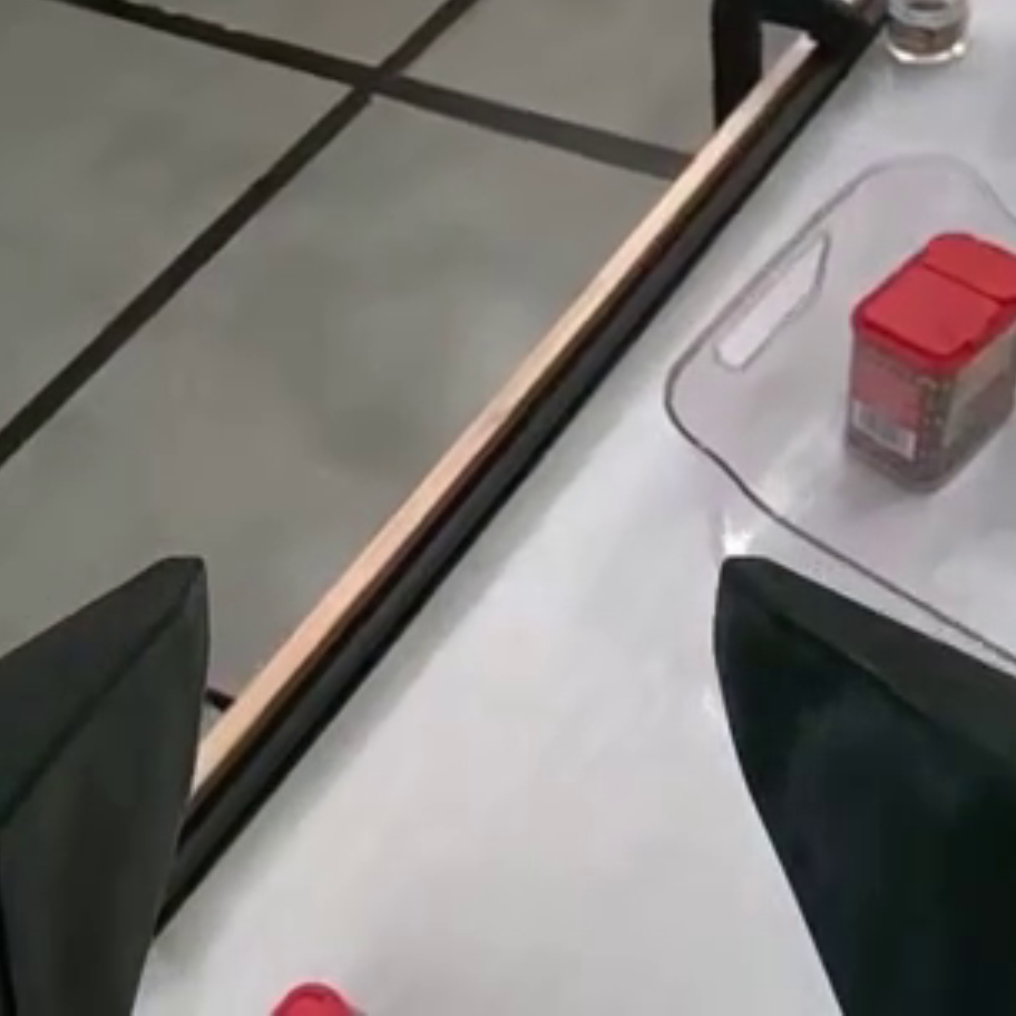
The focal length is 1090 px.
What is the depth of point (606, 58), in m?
2.194
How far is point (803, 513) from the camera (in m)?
0.475
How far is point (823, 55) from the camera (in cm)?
63.6
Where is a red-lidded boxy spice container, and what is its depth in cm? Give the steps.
Pixel: (944, 325)
Edges: (901, 479), (967, 234)
Apparent size = √((967 - 901)² + (479 - 234)²) = 254 px
True size ≈ 10.5 cm
Distance from the camera = focal length · true size / apparent size = 1090 · 10.5 / 254 = 45.1 cm
